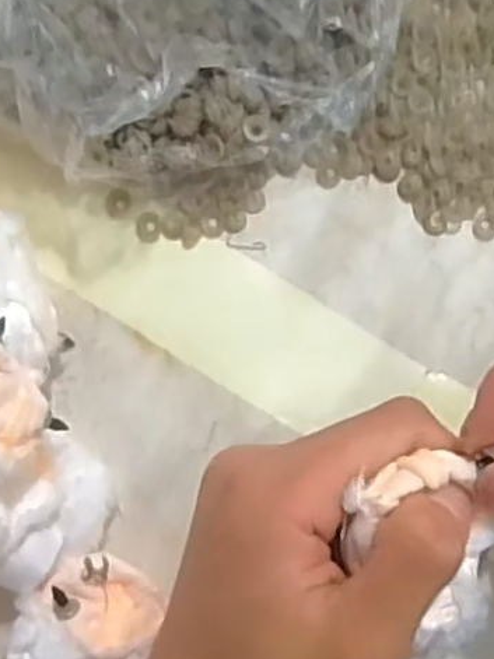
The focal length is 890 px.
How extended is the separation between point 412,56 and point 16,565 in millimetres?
220

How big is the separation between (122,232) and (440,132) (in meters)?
0.12

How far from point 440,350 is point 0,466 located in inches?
5.96

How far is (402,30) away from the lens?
0.32m

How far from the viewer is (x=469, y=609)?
23.0 cm

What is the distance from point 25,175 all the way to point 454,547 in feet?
0.68

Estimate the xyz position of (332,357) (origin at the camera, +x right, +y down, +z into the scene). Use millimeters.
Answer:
(30, 10, 311)

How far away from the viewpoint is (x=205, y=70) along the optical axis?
1.016ft

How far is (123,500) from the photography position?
0.31 metres

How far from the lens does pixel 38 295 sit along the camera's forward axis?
0.30 metres

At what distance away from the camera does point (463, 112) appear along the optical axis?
319 millimetres

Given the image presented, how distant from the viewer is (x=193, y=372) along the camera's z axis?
313mm

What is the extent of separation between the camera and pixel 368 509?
0.731ft

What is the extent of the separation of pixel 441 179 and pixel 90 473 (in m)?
0.16

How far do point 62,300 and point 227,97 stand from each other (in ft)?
0.30

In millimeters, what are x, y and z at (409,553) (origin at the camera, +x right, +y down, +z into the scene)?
(40, 55, 212)

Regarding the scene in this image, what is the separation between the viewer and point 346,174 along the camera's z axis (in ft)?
1.06

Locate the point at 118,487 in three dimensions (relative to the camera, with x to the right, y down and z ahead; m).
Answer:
(-0.044, 0.055, 0.309)
